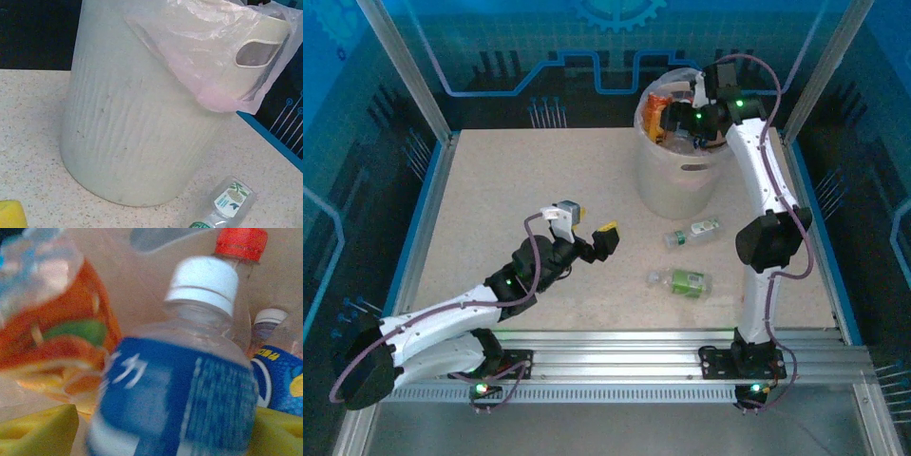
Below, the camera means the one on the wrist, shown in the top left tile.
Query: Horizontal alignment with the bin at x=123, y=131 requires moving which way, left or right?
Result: Left.
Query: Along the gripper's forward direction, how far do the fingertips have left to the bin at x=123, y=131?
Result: 0.226 m.
